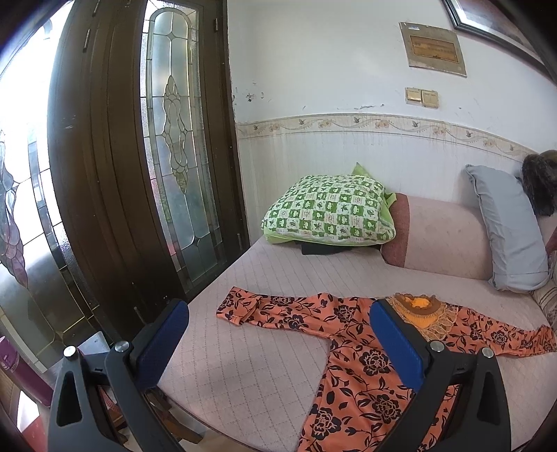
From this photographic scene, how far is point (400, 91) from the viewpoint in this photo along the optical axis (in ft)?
2.539

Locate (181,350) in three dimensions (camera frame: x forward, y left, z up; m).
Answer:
(0.468, 0.254, -0.297)

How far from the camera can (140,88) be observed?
0.578 m

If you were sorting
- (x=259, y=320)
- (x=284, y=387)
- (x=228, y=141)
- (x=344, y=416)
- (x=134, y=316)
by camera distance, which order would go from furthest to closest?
(x=228, y=141) → (x=134, y=316) → (x=259, y=320) → (x=284, y=387) → (x=344, y=416)

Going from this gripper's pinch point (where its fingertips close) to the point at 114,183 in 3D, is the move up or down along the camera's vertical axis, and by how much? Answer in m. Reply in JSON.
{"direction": "up", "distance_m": 0.240}

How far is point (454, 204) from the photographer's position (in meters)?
0.814

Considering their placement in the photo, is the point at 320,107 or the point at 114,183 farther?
the point at 320,107

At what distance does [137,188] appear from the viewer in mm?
712

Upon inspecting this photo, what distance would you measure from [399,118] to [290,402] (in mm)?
1218

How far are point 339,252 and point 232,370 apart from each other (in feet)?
2.030

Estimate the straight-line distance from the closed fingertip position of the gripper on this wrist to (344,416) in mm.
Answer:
374

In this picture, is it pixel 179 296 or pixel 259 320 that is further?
pixel 179 296

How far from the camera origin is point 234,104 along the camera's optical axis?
1.255m

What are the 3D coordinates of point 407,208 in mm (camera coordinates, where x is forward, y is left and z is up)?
(829, -575, 131)

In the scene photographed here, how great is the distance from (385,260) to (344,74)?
992mm

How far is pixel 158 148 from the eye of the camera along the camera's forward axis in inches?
30.30

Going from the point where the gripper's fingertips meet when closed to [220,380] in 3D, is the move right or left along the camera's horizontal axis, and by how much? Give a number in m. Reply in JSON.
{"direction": "left", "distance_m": 0.131}

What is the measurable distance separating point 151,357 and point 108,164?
2.722 ft

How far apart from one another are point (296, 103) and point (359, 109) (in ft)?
1.220

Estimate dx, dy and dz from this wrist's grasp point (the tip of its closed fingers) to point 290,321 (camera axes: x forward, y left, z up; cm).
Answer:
(41.4, -3.2, -18.8)

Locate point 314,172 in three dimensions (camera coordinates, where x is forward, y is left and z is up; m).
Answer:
(1.180, -0.208, 0.378)

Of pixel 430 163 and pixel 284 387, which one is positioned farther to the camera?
pixel 430 163

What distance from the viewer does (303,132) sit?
1125mm

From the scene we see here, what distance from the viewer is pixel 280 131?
118.8 centimetres

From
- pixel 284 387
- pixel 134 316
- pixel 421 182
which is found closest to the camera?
pixel 284 387

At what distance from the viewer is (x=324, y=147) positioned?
1096 mm

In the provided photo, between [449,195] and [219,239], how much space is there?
1315 mm
